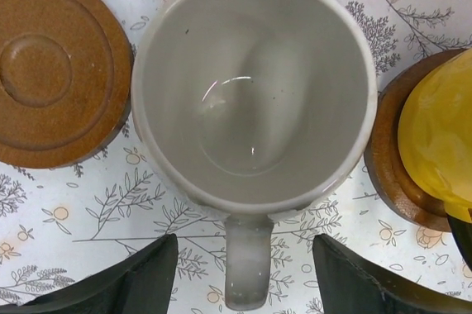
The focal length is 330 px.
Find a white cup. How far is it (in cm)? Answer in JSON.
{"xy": [255, 94], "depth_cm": 16.9}
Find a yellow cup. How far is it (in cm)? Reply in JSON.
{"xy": [454, 117], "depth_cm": 13.4}
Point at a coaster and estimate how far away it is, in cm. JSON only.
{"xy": [55, 61], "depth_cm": 18.1}
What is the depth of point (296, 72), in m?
0.14
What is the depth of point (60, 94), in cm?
18.3
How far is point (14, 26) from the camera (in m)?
0.18
